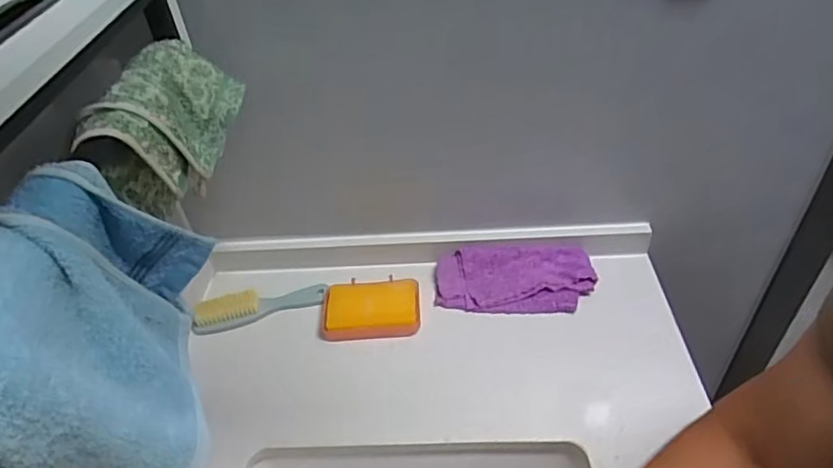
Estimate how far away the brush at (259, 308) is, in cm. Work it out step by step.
Opposite edges: (192, 322), (327, 286)
Physical size across the view ≈ 17.3 cm
Apparent size = sqrt((327 - 192)^2 + (322 - 286)^2) = 140 px
Focal length ≈ 570 px
Distance = focal length * physical size / apparent size = 570 * 17.3 / 140 = 70.4 cm
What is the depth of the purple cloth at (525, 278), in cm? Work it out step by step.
Opposite edges: (434, 278), (597, 278)
Physical size across the view ≈ 20.0 cm
Apparent size = 597 - 434 = 163 px
Distance = focal length * physical size / apparent size = 570 * 20.0 / 163 = 69.9 cm
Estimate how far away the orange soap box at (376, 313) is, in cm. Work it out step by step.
Opposite edges: (321, 313), (420, 306)
Physical size across the view ≈ 11.8 cm
Apparent size = sqrt((420 - 321)^2 + (313 - 306)^2) = 99 px
Distance = focal length * physical size / apparent size = 570 * 11.8 / 99 = 67.9 cm
